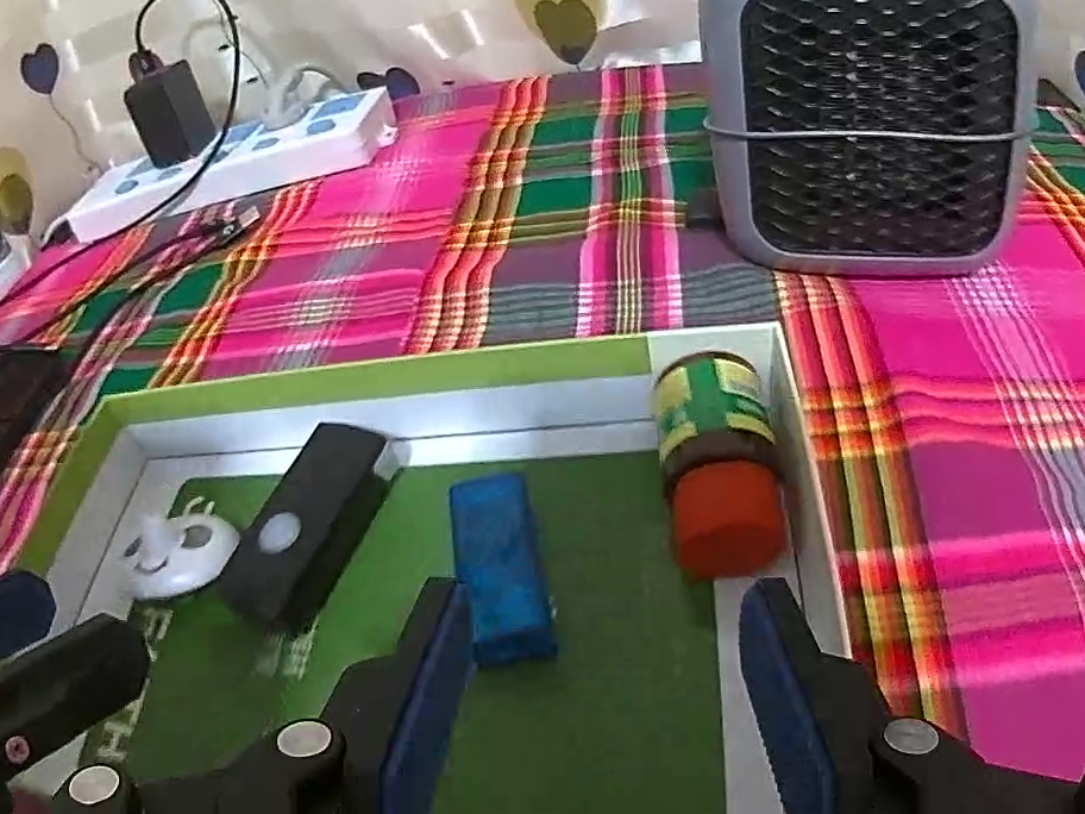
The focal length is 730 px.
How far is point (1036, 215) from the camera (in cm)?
28.4
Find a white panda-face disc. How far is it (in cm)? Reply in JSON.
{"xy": [177, 550], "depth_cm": 18.9}
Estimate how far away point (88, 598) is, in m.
0.204
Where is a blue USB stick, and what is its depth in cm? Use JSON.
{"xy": [501, 556], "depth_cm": 18.1}
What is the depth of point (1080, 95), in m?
0.393
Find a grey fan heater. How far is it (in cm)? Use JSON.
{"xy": [867, 92], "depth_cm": 20.9}
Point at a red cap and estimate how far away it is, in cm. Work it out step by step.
Pixel: (729, 524)
Edges: (672, 523), (781, 514)
Size in pixels = sqrt((781 - 672)**2 + (523 - 514)**2) = 109 px
Physical size ~ 2.6 cm
Distance from the camera = focal length * physical size / size in pixels = 730 * 2.6 / 109 = 17.4 cm
